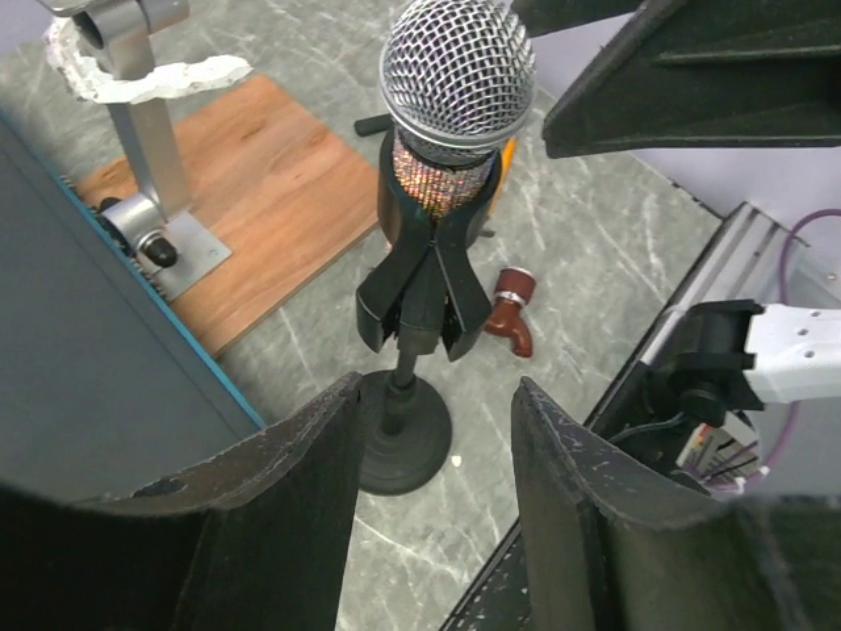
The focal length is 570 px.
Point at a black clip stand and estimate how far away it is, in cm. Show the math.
Pixel: (423, 305)
Opposite edges: (358, 326), (479, 334)
Apparent span = √((479 − 358)² + (334 − 326)²) = 121 px
Physical span ≈ 4.4 cm
Distance = focal length × physical span / apparent span = 570 × 4.4 / 121 = 20.7 cm
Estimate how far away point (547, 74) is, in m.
0.727
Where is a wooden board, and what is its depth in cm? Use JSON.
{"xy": [284, 183], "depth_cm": 57.1}
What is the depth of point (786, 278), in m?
0.651
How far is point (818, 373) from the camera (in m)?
0.389
